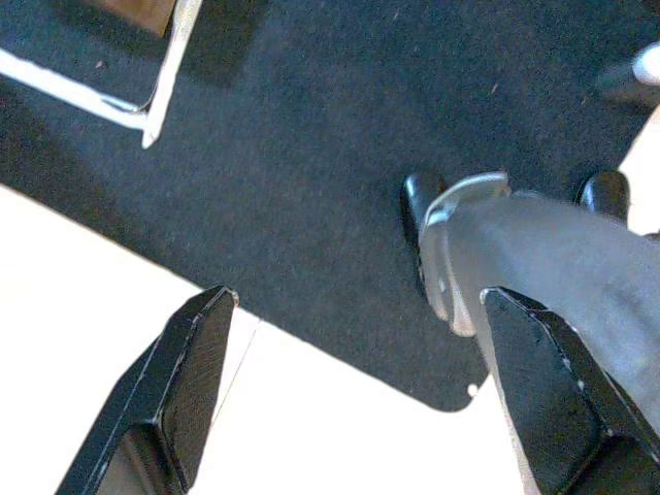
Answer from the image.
> What depth would a depth sensor at the camera report for the point at column 202, row 19? Round it.
~24 in
> Which sits further from the lens, the point at column 589, row 101 or the point at column 341, row 386?
The point at column 341, row 386
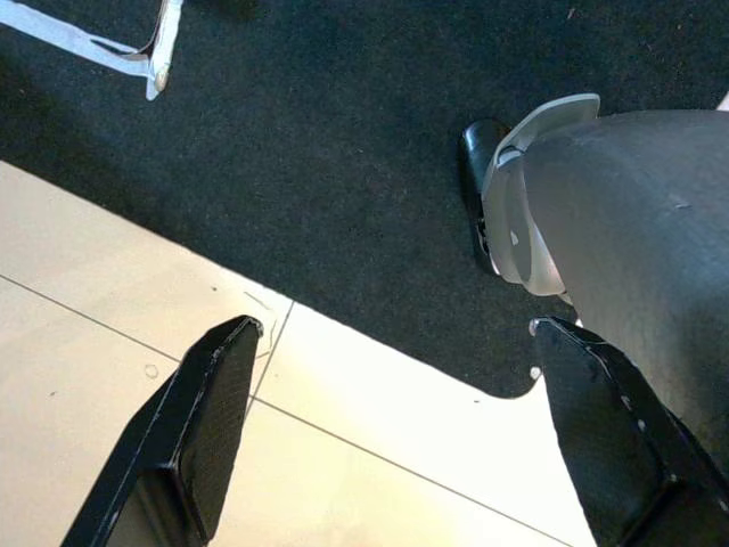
> What depth would a depth sensor at the camera report for the point at column 280, row 242? Round it.
~26 in
> Which sits further from the lens, the point at column 100, row 83 or the point at column 187, row 403?
The point at column 100, row 83
